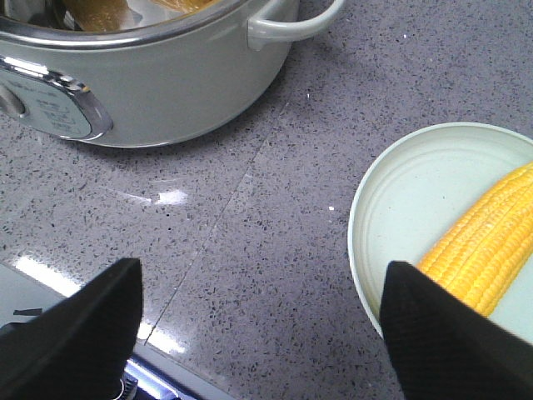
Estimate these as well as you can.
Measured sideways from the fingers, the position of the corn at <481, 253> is 5.6 in right.
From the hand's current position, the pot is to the left.
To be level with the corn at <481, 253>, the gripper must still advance 5.3 in.
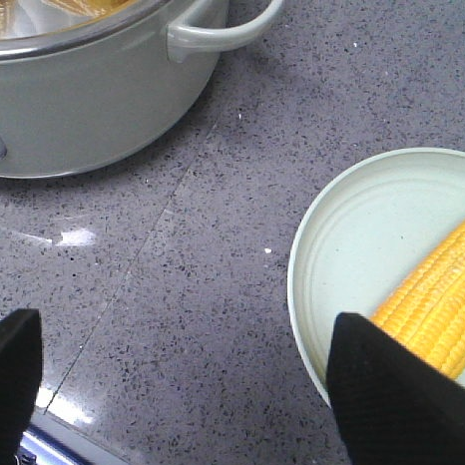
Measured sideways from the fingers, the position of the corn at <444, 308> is 5.5 in right.
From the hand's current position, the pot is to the left.
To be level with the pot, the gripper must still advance 5.3 in.
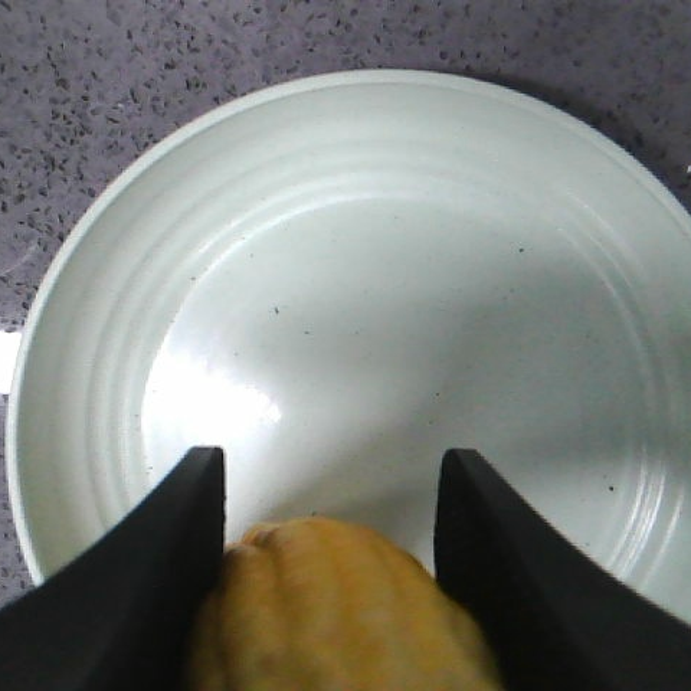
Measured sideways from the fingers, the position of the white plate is 0.3 in right.
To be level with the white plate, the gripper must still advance 3.6 in.
